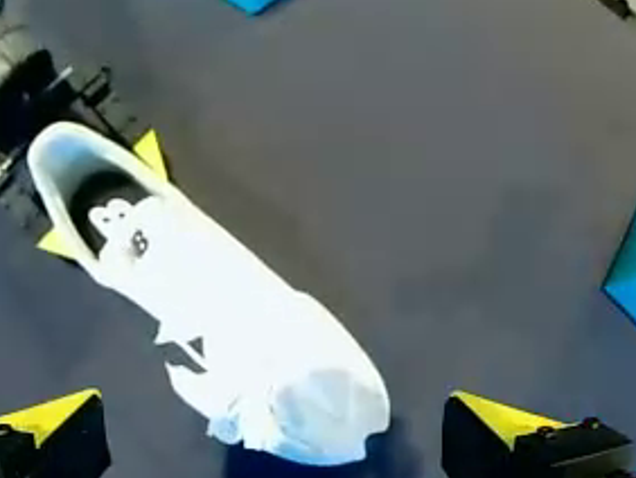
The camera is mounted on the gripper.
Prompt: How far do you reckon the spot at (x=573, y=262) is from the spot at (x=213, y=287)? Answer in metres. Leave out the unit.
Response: 0.302

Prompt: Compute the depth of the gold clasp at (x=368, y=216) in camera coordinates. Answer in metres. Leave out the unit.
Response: Not in frame

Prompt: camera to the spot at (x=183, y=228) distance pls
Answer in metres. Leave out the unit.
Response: 0.259

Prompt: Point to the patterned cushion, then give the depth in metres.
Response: Can't see any patterned cushion

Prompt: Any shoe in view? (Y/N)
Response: Y

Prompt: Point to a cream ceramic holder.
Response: No cream ceramic holder in this image

